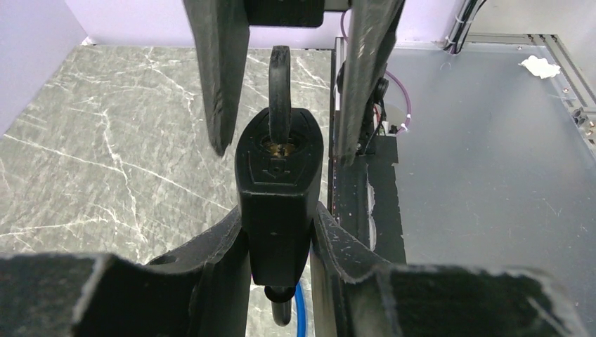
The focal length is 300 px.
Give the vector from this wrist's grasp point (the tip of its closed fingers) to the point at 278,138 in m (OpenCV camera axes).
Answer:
(0.000, -0.028, -0.049)

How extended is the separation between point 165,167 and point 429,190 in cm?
50.1

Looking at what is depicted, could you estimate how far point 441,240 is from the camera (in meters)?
0.495

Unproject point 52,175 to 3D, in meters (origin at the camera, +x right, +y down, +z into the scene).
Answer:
(-0.482, 0.009, 0.590)

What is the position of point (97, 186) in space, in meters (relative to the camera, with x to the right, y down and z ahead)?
(-0.381, 0.030, 0.574)

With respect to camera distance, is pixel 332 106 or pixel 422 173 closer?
pixel 422 173

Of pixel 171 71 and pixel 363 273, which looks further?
pixel 171 71

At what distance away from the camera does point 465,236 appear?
498mm

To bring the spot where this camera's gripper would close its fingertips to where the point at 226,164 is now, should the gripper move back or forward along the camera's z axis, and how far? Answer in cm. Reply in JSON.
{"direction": "forward", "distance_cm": 44.5}

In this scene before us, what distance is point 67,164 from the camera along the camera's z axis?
60.3 cm

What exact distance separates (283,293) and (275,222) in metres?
0.059

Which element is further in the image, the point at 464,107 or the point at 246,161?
the point at 464,107

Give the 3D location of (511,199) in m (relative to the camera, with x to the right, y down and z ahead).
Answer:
(0.381, 0.052, 0.534)

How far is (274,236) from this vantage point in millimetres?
100

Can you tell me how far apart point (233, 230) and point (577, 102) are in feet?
2.862

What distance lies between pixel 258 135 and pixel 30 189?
68.4 centimetres

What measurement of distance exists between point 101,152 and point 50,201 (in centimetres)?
12.5

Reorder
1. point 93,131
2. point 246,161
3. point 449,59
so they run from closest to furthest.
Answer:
point 246,161, point 93,131, point 449,59

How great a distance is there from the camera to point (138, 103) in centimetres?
69.6

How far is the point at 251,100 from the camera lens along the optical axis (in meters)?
0.694

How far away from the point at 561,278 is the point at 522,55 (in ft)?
1.884

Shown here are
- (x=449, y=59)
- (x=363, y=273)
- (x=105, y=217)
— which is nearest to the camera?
(x=363, y=273)

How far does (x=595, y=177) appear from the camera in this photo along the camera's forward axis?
55.7 centimetres

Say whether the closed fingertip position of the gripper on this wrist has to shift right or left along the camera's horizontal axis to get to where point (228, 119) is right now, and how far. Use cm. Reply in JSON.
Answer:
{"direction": "left", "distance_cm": 2.0}

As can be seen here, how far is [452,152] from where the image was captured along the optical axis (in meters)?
0.595

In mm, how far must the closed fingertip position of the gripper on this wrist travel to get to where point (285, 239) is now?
49

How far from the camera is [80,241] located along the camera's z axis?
1.676ft
